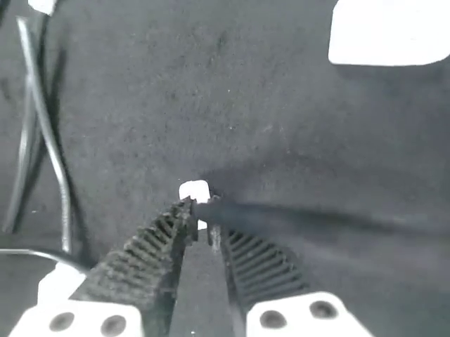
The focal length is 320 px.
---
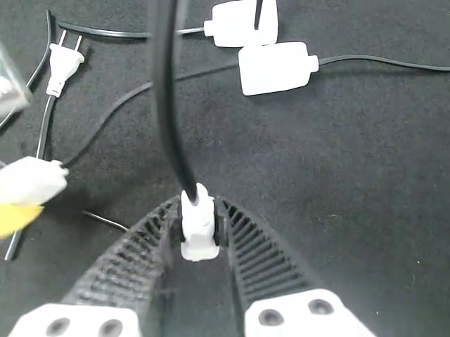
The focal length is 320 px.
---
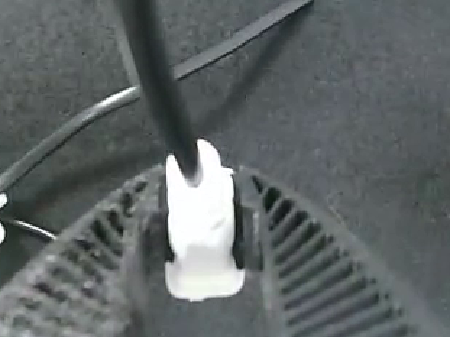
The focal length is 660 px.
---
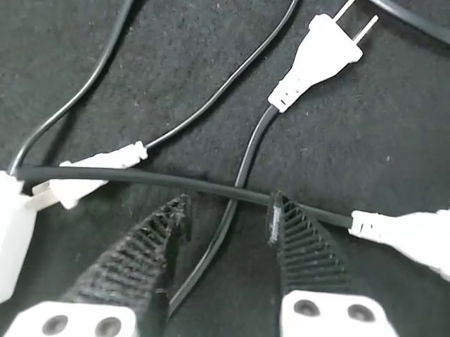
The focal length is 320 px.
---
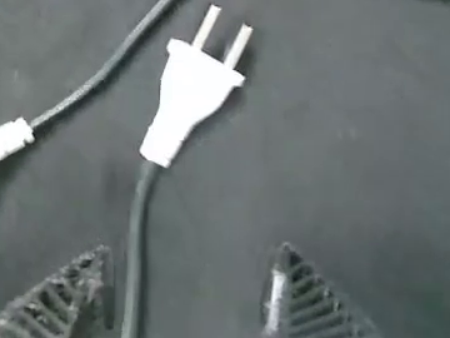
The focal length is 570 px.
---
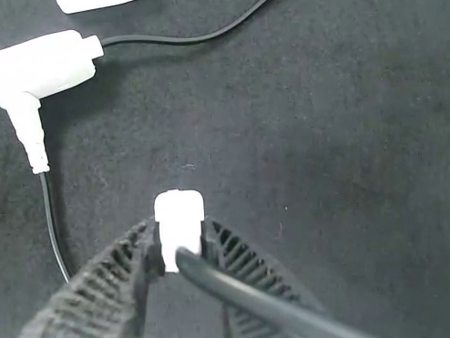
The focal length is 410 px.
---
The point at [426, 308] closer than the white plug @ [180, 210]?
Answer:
No.
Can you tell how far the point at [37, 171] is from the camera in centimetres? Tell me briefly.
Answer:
20.0 cm.
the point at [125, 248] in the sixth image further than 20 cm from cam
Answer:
No.
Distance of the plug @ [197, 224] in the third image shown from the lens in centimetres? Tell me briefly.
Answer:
Its depth is about 12.1 cm.
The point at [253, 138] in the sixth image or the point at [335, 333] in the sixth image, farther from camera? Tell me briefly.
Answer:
It would be the point at [253, 138] in the sixth image.
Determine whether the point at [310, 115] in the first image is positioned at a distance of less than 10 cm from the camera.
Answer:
No.
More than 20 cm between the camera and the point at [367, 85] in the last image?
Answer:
Yes.
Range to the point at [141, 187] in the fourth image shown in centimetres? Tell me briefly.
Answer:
14.3 cm, roughly.
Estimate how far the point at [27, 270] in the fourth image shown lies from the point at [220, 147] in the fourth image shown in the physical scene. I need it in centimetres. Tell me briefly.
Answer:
Somewhere around 10.5 cm.
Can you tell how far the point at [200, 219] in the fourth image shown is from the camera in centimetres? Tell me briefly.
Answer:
It's roughly 13.9 cm from the lens.
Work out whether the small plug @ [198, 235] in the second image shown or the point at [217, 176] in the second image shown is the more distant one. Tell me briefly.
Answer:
The point at [217, 176] in the second image shown is deeper.
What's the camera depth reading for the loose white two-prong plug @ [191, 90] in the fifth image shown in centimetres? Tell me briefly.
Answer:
Close to 19.1 cm.
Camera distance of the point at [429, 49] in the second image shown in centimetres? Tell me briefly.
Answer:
It's about 23.6 cm away.
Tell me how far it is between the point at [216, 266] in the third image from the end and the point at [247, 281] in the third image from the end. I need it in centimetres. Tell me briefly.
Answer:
Estimated: 1.4 cm.
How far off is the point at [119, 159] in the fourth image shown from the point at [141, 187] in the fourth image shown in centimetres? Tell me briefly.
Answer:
approx 1.7 cm
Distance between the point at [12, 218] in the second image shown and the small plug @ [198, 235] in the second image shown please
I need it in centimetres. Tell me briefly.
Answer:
They're about 12.4 cm apart.
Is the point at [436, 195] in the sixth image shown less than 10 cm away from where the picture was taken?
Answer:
No.
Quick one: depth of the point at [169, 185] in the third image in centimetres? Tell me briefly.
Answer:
12.2 cm from the camera.
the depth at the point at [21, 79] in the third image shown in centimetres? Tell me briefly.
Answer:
The camera is 23.4 cm from the point at [21, 79] in the third image shown.
